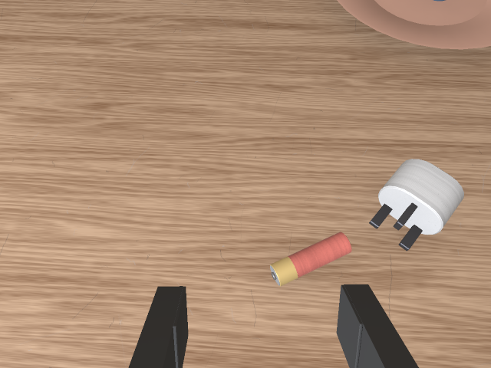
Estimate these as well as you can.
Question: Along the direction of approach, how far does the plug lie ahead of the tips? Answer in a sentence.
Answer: The axial distance from the jaws to the plug is 7.5 cm.

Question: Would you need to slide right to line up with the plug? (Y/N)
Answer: Y

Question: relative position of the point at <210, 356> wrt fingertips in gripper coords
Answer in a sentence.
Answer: The displacement from the fingertips to the point at <210, 356> in the end-effector frame is 2.6 cm left, 6.4 cm down and 4.4 cm forward.

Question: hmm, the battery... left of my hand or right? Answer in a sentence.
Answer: To grasp the battery, the jaws have to slide right.

